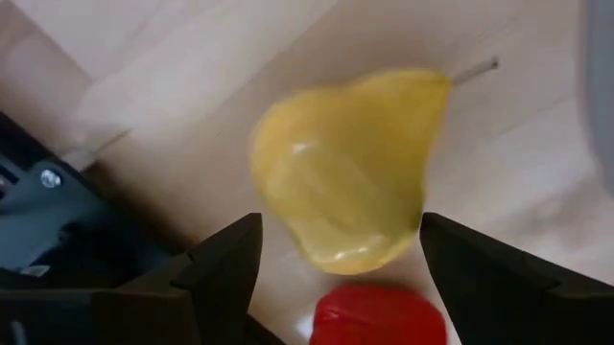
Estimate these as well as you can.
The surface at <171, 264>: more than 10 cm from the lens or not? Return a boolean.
false
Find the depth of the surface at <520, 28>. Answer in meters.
0.129 m
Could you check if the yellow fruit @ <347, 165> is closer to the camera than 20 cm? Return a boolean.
true
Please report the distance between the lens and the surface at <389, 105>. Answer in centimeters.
10.8 cm
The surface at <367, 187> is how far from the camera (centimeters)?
10.5 cm
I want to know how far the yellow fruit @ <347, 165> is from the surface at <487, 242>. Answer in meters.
0.046 m
